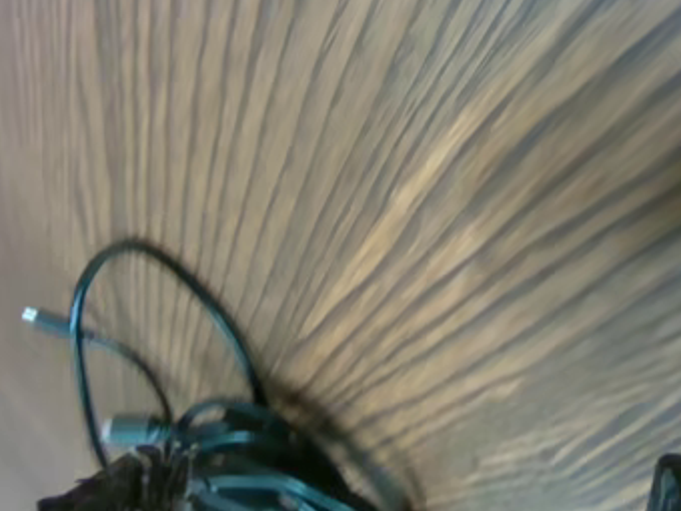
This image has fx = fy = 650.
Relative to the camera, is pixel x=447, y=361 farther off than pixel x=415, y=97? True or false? True
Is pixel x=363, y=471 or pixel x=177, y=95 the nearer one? pixel x=177, y=95
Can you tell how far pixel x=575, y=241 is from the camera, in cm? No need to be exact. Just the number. 13
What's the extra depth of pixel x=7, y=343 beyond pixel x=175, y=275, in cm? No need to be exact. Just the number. 31
